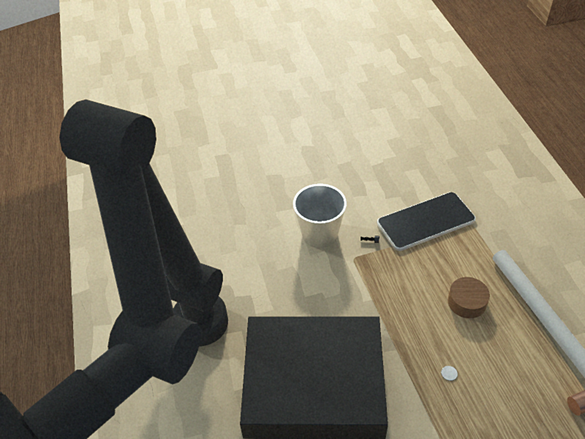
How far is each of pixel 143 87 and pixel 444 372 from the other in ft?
2.90

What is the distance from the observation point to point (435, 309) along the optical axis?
101.7cm

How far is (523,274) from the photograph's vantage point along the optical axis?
3.367 feet

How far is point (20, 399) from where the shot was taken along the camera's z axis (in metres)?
1.73

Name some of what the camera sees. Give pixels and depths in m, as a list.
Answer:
- phone [425, 221]: 1.126 m
- cup [319, 209]: 1.126 m
- box [314, 378]: 0.896 m
- cylinder [468, 297]: 1.000 m

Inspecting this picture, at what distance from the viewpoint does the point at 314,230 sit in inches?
41.81

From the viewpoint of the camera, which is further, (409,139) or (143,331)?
(409,139)

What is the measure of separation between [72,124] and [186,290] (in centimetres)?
33.8

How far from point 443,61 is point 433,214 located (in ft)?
1.52

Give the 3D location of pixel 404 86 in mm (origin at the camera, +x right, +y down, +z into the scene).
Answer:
(237, -282, 1389)

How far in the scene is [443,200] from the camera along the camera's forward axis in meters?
1.16

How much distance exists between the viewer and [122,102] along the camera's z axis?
54.61 inches

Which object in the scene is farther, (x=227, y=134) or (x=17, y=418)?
(x=227, y=134)

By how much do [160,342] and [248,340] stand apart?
0.32 metres

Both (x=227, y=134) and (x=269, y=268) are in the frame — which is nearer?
(x=269, y=268)

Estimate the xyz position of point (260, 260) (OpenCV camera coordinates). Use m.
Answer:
(-0.053, 0.068, 1.095)

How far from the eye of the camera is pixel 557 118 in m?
2.39

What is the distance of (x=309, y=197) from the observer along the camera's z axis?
1.10m
